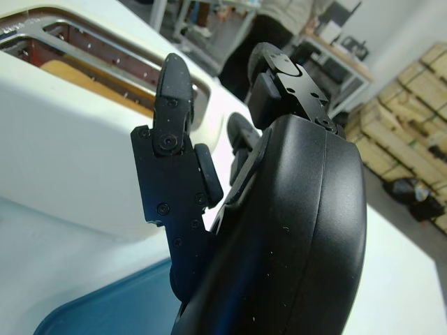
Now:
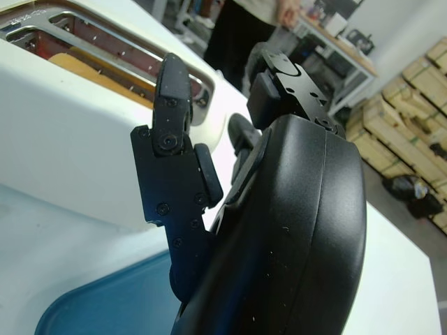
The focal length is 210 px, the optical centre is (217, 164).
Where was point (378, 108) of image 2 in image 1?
[375, 112]
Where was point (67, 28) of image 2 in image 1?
[61, 37]
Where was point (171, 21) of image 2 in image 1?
[169, 31]
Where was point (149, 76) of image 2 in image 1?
[144, 83]
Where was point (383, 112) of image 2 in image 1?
[380, 116]
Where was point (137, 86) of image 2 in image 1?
[131, 93]
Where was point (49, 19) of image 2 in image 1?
[43, 28]
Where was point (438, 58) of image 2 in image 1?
[432, 63]
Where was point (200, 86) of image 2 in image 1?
[195, 91]
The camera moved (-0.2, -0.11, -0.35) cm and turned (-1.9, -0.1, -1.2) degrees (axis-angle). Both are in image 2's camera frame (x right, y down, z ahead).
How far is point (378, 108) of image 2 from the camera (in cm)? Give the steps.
Same point in image 1: (375, 112)
Lens distortion: small
With the camera's turn undone = (375, 112) rotated by (1.9, 0.1, 1.2) degrees = (378, 108)
Parallax in x = 378 - 378 = 0 px, too small to triangulate
Depth by eye: about 244.3 cm
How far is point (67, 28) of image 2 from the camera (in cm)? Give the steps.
Same point in image 1: (61, 37)
Lens distortion: small
With the camera's turn undone = (61, 37) rotated by (1.9, 0.1, 1.2) degrees = (61, 24)
Parallax in x = 61 - 67 = -6 px, too small to triangulate
Depth by eye: about 18.2 cm
